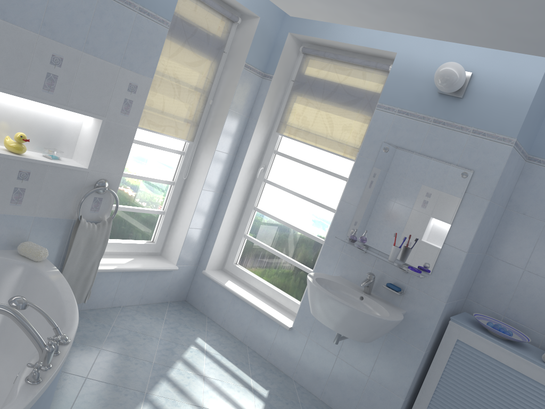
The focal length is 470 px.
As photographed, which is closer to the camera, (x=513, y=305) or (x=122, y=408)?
(x=122, y=408)

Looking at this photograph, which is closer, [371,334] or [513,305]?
[371,334]

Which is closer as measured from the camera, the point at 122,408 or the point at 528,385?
the point at 122,408

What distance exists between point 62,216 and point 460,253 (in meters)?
2.45

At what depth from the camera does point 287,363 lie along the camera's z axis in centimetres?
345

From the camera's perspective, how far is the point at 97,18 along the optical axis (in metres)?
2.66

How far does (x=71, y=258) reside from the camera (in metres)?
3.01

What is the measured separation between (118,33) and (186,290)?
2181 mm

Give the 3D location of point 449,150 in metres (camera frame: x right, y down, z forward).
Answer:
(1.10, -0.33, 2.92)

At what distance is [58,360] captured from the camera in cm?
191

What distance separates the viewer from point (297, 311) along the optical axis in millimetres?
3670

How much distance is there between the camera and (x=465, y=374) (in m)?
2.84

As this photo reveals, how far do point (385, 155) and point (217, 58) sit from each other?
1501 millimetres

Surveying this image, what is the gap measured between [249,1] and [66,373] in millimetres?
2738

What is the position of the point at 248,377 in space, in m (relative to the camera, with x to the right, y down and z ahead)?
(-0.16, 1.18, 3.23)

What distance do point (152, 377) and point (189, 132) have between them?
182cm

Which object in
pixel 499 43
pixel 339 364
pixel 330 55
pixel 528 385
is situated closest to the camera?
pixel 499 43

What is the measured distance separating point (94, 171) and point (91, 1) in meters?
1.00

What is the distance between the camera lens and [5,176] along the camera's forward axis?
2587 mm

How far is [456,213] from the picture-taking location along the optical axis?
286cm

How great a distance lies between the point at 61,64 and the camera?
2600 mm

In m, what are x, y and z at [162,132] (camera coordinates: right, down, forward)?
(-0.81, -0.53, 3.50)

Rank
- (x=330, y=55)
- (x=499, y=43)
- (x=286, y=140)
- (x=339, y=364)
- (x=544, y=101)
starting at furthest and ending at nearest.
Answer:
(x=286, y=140) → (x=330, y=55) → (x=339, y=364) → (x=544, y=101) → (x=499, y=43)
